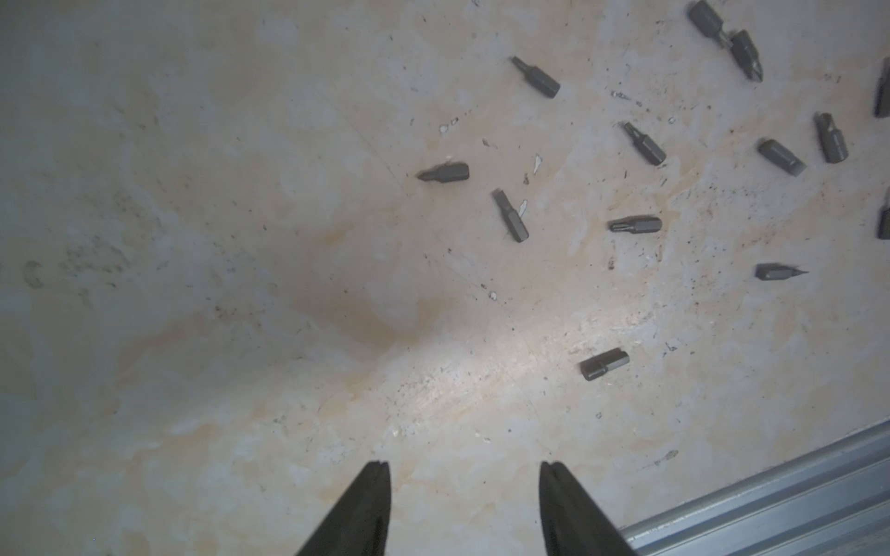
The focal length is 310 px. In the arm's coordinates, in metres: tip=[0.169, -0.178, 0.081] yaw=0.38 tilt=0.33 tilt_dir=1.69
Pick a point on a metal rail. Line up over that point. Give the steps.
Metal rail: at (772, 490)
Spot straight below the gripper: (440, 369)
Offset right in the image ≈ 0.202 m
Offset up in the image ≈ -0.081 m
Image right, in the arm's axes = (cos(yaw), sin(yaw)) = (cos(0.38), sin(0.38)) = (0.929, 0.371)
Image up, in the arm's axes = (-sin(yaw), cos(yaw)) = (-0.371, 0.929)
Move = offset right × image right + offset up × image up = 0.202 × (0.929, 0.371) + (-0.081) × (-0.371, 0.929) = (0.218, 0.000) m
New position = tip + move = (0.169, -0.178) + (0.218, 0.000) = (0.387, -0.178) m
Distance to move = √(0.218² + 0.000²) = 0.218 m
Lined up to begin with (within 0.02 m)? 0.218 ≥ 0.02, so no
